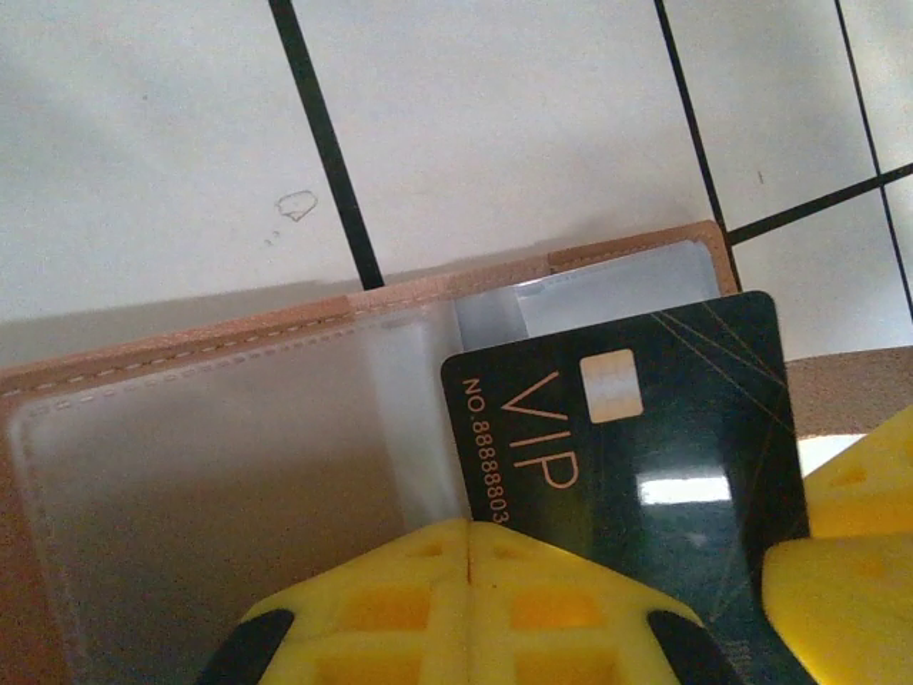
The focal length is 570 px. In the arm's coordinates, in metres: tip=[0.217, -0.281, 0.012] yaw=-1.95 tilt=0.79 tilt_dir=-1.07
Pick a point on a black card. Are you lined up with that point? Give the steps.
Black card: at (671, 428)
Where the gripper would land if lowered vertically: (450, 546)
Gap right in the image ≈ 0.025 m
Gap up in the image ≈ 0.021 m
Image right, in the arm's axes = (cos(yaw), sin(yaw)) = (cos(-1.95), sin(-1.95)) = (-0.370, -0.929)
Image up, in the arm's axes = (-sin(yaw), cos(yaw)) = (0.929, -0.370)
Move = gap right × image right + gap up × image up = 0.025 × (-0.370, -0.929) + 0.021 × (0.929, -0.370) = (0.010, -0.031) m
Goal = tip + move = (0.217, -0.281) + (0.010, -0.031) = (0.227, -0.312) m
Distance to move = √(0.010² + (-0.031)²) = 0.033 m
Lined up (within 0.02 m)? 0.033 ≥ 0.02, so no
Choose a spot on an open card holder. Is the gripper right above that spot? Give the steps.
Open card holder: at (186, 471)
Where the gripper would land if lowered vertically: (450, 546)
Gap right in the image ≈ -0.042 m
Gap up in the image ≈ 0.016 m
Image right, in the arm's axes = (cos(yaw), sin(yaw)) = (cos(-1.95), sin(-1.95)) = (-0.370, -0.929)
Image up, in the arm's axes = (-sin(yaw), cos(yaw)) = (0.929, -0.370)
Move = gap right × image right + gap up × image up = -0.042 × (-0.370, -0.929) + 0.016 × (0.929, -0.370) = (0.030, 0.033) m
Goal = tip + move = (0.217, -0.281) + (0.030, 0.033) = (0.247, -0.248) m
Distance to move = √(0.030² + 0.033²) = 0.045 m
Lined up (within 0.02 m)? 0.045 ≥ 0.02, so no
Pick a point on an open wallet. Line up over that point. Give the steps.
Open wallet: at (213, 428)
Where the gripper would land if lowered vertically: (450, 546)
Gap right in the image ≈ -0.039 m
Gap up in the image ≈ 0.021 m
Image right, in the arm's axes = (cos(yaw), sin(yaw)) = (cos(-1.95), sin(-1.95)) = (-0.370, -0.929)
Image up, in the arm's axes = (-sin(yaw), cos(yaw)) = (0.929, -0.370)
Move = gap right × image right + gap up × image up = -0.039 × (-0.370, -0.929) + 0.021 × (0.929, -0.370) = (0.034, 0.028) m
Goal = tip + move = (0.217, -0.281) + (0.034, 0.028) = (0.251, -0.253) m
Distance to move = √(0.034² + 0.028²) = 0.044 m
Lined up already (within 0.02 m)? 0.044 ≥ 0.02, so no
